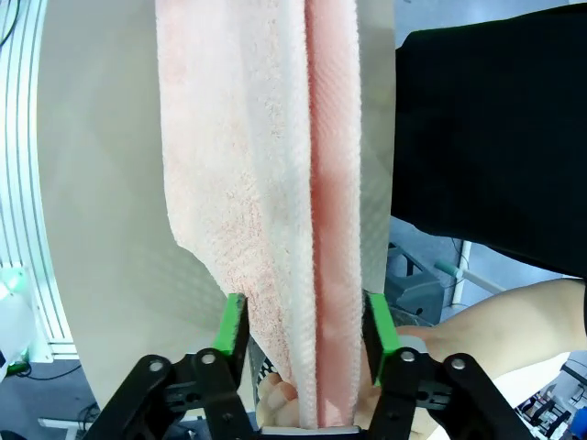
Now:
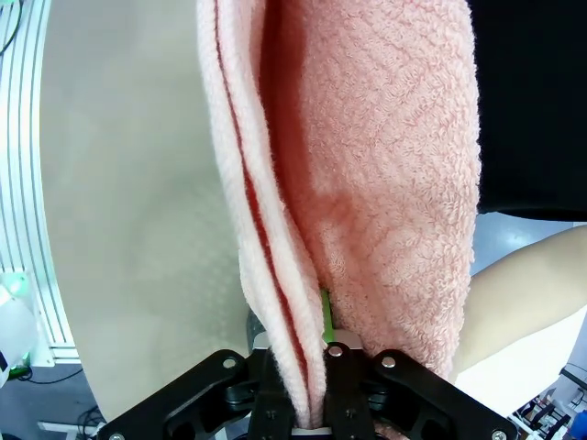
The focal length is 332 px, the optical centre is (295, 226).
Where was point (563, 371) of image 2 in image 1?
[564, 367]
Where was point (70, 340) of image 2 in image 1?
[68, 336]
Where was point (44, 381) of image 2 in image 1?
[43, 377]
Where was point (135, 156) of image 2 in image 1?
[132, 150]
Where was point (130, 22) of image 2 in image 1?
[127, 16]
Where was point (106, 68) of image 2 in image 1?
[103, 62]
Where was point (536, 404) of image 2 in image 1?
[536, 400]
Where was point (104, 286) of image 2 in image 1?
[101, 281]
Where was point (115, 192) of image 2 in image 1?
[112, 187]
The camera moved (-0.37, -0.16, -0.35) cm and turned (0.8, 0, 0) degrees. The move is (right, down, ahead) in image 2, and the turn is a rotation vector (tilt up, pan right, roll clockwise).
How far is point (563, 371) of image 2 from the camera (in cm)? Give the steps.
In image 1: (564, 367)
Lens distortion: too large to triangulate
Estimated depth ≈ 118.2 cm
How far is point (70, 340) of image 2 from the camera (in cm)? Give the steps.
In image 1: (68, 336)
Lens distortion: too large to triangulate
Estimated depth ≈ 60.0 cm
